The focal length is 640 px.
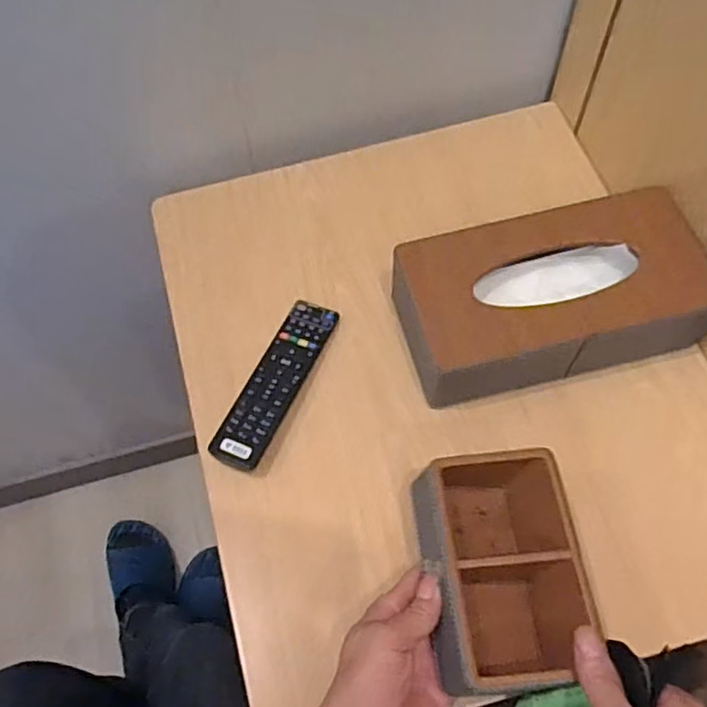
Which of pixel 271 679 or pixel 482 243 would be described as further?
pixel 482 243

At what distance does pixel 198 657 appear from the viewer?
57.3cm

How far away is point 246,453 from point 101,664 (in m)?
0.824

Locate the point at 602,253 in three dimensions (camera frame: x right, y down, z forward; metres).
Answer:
(0.212, -0.080, 0.576)

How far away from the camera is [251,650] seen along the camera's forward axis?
1.525 feet

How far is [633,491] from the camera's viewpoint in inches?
20.70

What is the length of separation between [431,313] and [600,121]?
30.5 cm

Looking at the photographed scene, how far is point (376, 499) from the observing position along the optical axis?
0.519 metres

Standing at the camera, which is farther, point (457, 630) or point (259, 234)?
point (259, 234)

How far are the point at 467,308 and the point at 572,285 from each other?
104mm

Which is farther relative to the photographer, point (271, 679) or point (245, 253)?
point (245, 253)

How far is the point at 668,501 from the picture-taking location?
0.520 metres

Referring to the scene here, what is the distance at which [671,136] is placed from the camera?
593 millimetres

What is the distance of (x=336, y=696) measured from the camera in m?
0.369

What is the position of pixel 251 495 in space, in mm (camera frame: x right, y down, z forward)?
(-86, 121, 524)

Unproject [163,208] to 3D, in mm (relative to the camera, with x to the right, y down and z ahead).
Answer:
(-202, -147, 700)

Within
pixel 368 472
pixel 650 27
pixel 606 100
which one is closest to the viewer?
pixel 368 472

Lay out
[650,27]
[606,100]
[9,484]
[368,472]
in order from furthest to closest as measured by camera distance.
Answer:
[9,484]
[606,100]
[650,27]
[368,472]

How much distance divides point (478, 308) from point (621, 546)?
22.2 cm

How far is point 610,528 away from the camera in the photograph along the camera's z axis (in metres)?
0.508

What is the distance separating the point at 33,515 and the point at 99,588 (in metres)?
0.203

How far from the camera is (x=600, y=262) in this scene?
577mm

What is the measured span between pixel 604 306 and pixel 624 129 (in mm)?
217
